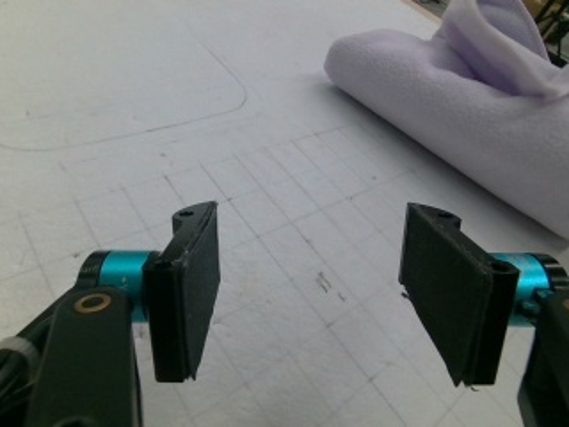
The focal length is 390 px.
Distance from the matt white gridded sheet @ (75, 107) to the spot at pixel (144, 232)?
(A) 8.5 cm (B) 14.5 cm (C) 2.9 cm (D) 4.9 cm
A
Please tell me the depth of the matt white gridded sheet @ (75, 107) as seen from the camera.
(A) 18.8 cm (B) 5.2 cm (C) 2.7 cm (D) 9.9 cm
A
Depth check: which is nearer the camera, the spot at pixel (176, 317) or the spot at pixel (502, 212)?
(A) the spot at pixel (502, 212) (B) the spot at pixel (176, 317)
B
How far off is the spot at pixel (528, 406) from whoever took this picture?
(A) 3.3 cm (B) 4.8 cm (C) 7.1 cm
C
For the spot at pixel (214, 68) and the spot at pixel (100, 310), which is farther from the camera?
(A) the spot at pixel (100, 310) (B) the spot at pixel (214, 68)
B
